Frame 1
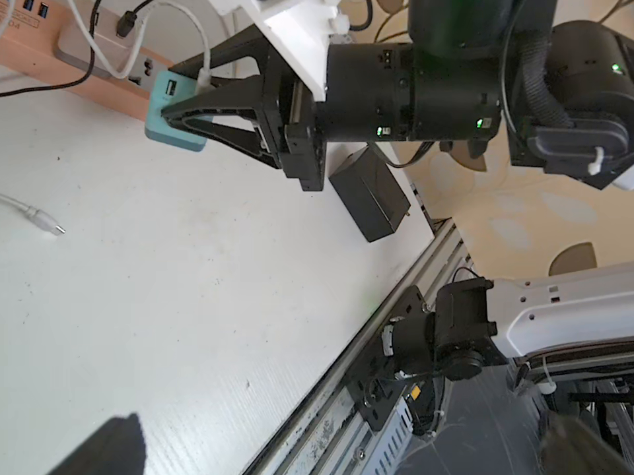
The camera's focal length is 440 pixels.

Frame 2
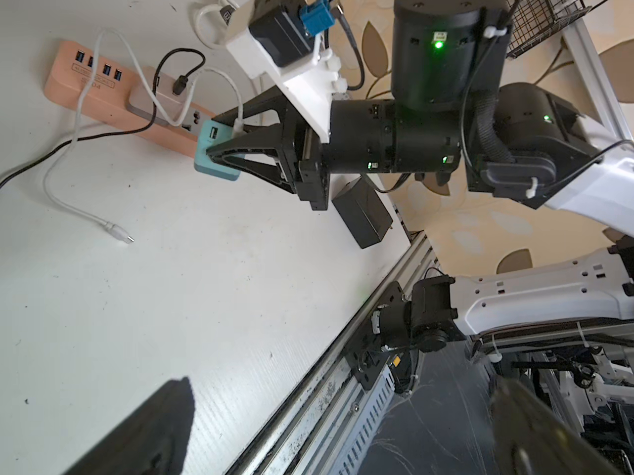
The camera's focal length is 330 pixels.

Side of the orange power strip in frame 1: left.
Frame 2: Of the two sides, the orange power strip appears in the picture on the left.
